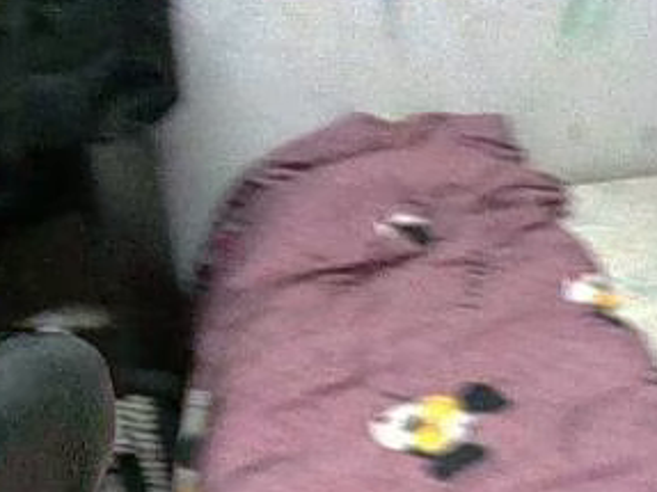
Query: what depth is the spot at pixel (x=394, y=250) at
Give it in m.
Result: The camera is 1.171 m from the spot at pixel (x=394, y=250).
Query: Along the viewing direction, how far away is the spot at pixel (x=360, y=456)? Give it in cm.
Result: Close to 81.4 cm.
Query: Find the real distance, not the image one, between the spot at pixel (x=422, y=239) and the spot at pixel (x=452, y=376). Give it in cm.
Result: Approximately 31.7 cm.
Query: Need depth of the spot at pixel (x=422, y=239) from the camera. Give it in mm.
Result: 1197 mm.
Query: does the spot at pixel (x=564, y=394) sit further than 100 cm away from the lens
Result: No.
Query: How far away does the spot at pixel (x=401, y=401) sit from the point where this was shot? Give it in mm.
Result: That's 885 mm.
